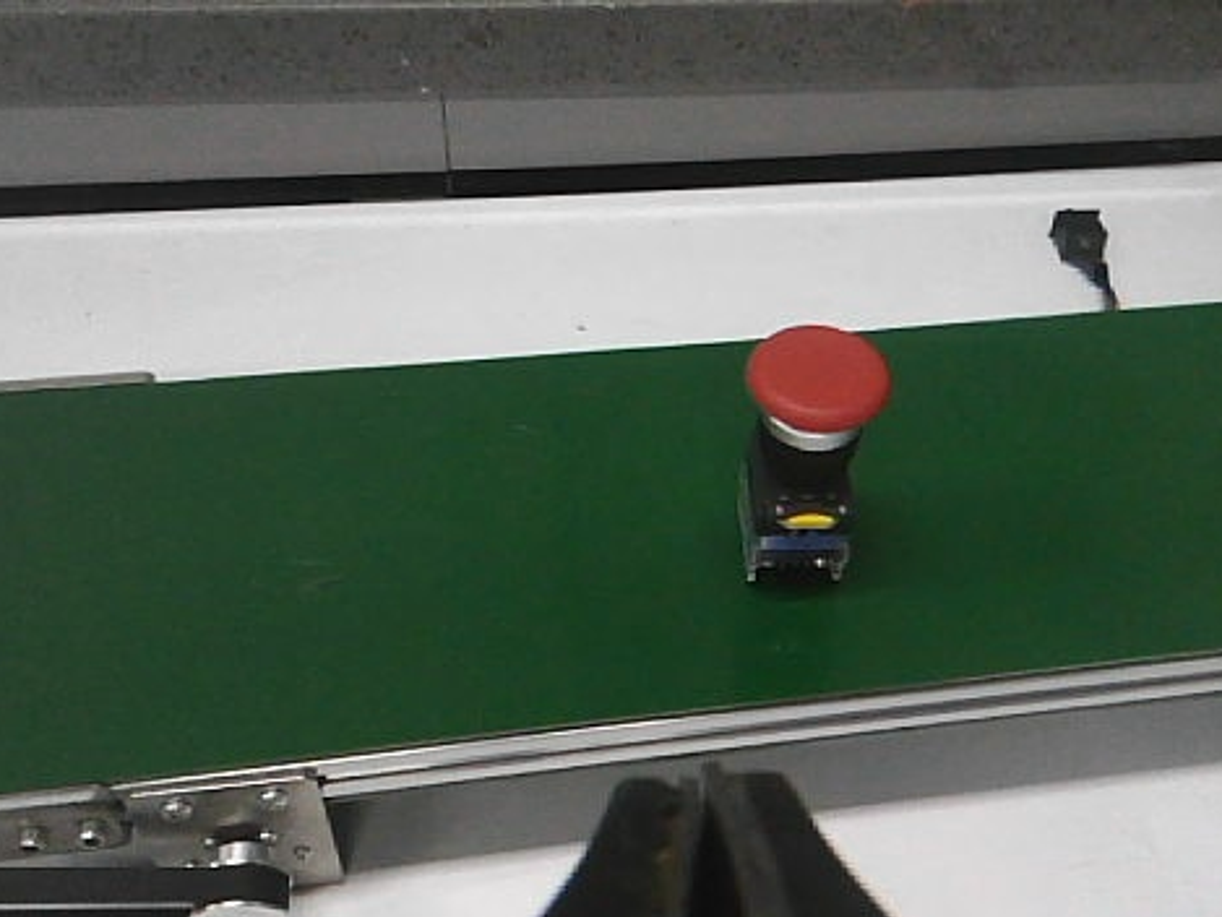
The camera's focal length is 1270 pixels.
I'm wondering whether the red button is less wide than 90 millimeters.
yes
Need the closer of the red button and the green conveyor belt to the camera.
the red button
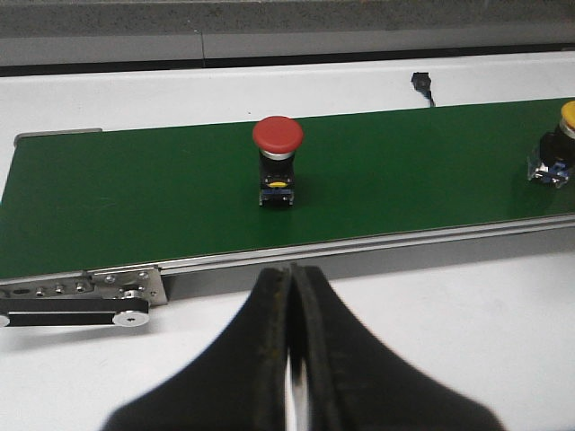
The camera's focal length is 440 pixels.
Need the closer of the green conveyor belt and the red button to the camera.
the red button
